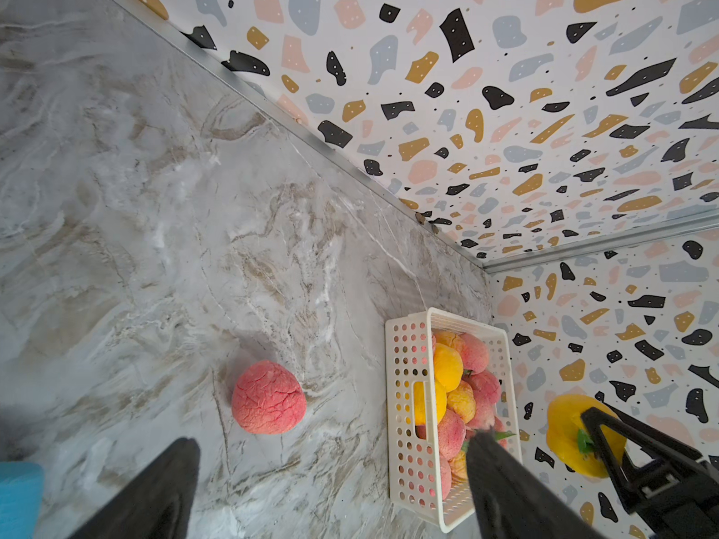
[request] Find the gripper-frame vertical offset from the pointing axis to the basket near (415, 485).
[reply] The TCP, moving up or down in the gripper's own frame to center on the basket near (415, 485), needs to go 11.6 in down.
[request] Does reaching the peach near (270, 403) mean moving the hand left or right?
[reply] I'm going with left.
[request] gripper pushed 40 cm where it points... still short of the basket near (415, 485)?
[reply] no
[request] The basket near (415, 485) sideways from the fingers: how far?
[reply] For the basket near (415, 485): 4.0 in to the right.
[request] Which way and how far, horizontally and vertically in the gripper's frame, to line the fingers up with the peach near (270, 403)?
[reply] Aligning the claw with the peach near (270, 403) in the tool frame takes 2.1 in to the left and 4.6 in down.
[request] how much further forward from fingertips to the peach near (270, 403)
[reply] Close to 4.8 in.
